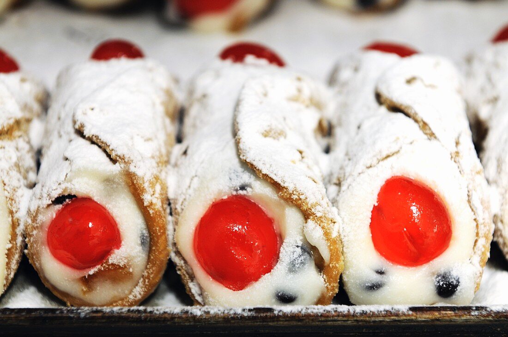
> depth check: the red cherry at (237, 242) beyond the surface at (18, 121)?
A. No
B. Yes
A.
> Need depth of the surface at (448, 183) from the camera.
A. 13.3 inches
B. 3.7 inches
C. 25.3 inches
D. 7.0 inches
D.
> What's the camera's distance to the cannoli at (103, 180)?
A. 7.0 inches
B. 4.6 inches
A.
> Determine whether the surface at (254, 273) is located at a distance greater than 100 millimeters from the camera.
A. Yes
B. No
A.
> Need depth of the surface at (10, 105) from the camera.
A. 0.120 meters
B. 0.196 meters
B.
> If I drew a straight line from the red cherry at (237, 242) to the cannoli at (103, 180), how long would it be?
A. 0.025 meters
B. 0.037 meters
B.
